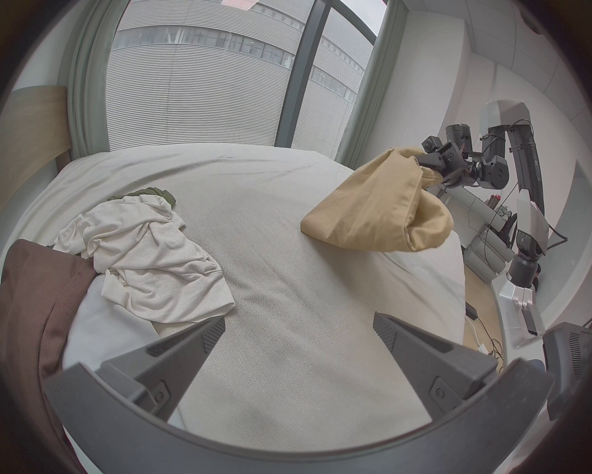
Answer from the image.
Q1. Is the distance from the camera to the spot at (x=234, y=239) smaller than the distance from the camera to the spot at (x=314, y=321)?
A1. nope

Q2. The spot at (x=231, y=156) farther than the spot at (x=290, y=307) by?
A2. about 19 inches

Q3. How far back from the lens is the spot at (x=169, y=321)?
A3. about 5 inches

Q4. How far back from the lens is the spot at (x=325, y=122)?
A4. about 55 inches

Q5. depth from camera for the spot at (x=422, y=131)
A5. about 48 inches

